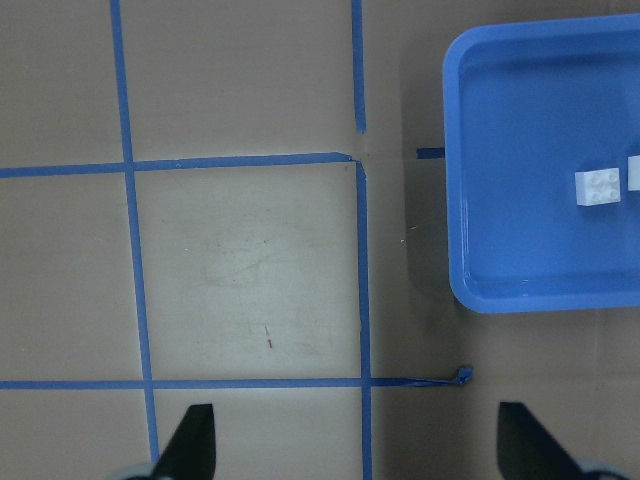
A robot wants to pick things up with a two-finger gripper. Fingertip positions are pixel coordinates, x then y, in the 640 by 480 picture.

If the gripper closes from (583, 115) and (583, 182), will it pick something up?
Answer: No

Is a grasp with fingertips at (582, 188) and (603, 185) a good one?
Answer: No

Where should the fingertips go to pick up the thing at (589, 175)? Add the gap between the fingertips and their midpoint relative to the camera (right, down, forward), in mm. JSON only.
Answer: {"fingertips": [[564, 190], [622, 183]], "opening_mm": 54, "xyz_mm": [263, -54, 450]}

